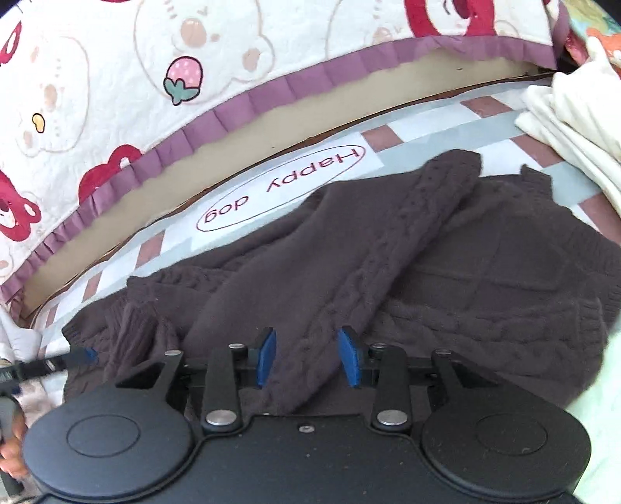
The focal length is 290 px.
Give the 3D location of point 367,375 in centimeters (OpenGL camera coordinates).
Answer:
(2.1, -3.6, -9.1)

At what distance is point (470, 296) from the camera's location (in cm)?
20.2

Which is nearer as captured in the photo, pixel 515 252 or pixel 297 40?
pixel 515 252

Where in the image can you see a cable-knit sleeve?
[392, 248]

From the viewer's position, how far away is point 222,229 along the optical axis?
15.47 inches

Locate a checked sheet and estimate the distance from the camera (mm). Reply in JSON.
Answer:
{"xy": [446, 131], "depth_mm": 330}

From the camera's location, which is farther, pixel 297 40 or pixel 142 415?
pixel 297 40

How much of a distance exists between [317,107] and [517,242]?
1.121 ft

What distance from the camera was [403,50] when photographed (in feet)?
1.043

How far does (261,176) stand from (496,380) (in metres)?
0.424

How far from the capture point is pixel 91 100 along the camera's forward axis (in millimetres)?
288

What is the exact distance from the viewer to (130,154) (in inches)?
14.95

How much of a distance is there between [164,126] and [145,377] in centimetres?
41.8

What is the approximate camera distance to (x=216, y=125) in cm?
37.9

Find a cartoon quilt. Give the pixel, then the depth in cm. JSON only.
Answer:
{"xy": [116, 78], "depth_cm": 27.8}

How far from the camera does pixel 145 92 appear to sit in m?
0.312

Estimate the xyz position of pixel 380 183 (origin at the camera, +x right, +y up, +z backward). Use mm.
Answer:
(70, 79, -249)

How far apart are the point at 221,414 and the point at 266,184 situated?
1.275ft

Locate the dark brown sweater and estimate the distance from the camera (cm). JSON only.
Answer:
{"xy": [446, 248], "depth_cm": 22.8}

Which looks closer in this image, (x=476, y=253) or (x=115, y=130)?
(x=476, y=253)

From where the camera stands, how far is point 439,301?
0.687 feet
